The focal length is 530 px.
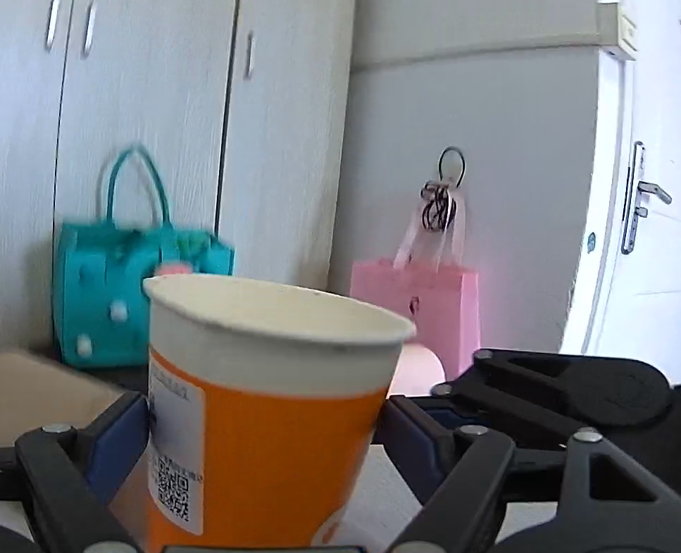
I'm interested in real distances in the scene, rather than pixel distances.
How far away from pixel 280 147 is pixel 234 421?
1.084 metres

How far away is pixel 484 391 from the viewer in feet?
0.598

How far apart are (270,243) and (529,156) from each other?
59.9cm

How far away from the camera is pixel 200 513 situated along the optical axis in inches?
4.94

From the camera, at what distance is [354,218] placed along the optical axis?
130.2cm

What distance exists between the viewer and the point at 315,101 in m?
1.197

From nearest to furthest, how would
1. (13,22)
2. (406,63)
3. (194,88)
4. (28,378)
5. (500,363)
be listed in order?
(500,363) < (28,378) < (13,22) < (194,88) < (406,63)

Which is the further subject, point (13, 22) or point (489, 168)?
point (489, 168)

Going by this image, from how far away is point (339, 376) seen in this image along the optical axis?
0.126m

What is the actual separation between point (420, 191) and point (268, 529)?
106.4cm

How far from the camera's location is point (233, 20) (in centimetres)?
99.6

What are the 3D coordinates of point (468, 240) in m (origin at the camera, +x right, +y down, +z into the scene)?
(0.259, -0.072, 1.040)

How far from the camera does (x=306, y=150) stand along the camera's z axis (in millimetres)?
1207

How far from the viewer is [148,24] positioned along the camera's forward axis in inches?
34.22

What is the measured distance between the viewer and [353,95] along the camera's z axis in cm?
129.8

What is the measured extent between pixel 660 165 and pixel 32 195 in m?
1.246

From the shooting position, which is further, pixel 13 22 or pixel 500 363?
pixel 13 22

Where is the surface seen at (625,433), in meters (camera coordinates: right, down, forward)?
(0.095, 0.050, 0.148)

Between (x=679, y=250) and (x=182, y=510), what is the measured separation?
1334 mm

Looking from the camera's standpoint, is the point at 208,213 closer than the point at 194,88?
No

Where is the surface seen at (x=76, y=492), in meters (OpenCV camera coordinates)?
(-0.041, 0.034, 0.070)

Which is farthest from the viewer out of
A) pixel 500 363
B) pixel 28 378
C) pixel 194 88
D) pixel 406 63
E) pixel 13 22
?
pixel 406 63
